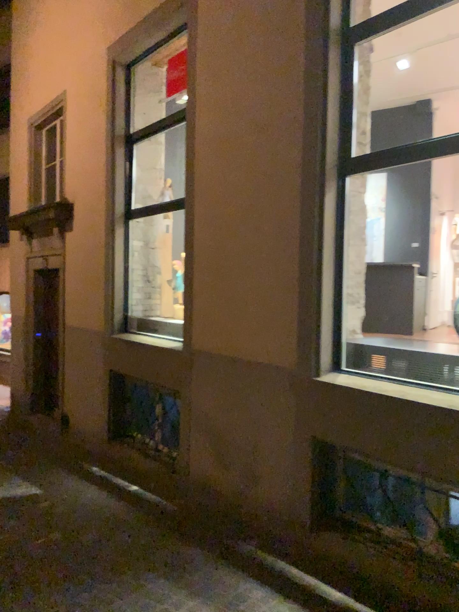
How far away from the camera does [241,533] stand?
361 cm

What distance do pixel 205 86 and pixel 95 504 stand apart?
3.58 meters

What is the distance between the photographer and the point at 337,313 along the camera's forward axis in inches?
134

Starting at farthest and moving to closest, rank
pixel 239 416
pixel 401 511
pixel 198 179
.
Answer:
pixel 198 179
pixel 239 416
pixel 401 511

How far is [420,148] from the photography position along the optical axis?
2879 millimetres

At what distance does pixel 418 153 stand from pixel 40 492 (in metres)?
4.01

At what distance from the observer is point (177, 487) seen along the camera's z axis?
450 cm

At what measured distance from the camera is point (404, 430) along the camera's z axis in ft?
9.09

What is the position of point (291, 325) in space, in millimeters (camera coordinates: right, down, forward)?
(430, 176, 3490)

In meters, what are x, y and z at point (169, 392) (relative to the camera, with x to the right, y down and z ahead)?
(-0.56, 0.88, 4.83)

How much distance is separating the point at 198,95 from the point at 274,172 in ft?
4.16

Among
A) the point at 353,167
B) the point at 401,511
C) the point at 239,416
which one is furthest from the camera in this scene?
the point at 239,416

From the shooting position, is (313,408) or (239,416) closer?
(313,408)

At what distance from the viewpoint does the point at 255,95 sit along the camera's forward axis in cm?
378

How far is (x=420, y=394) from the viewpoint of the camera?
2.81 metres

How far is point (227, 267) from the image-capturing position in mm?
4051

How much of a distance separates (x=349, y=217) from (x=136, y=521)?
2724 mm

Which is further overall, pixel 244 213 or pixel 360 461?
pixel 244 213

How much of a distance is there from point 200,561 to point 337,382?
1.42m

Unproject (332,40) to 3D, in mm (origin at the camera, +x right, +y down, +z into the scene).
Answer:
(667, -1662, 3289)

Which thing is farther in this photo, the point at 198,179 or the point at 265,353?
the point at 198,179

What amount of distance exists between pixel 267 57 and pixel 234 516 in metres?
3.39

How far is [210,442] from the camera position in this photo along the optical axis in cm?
424
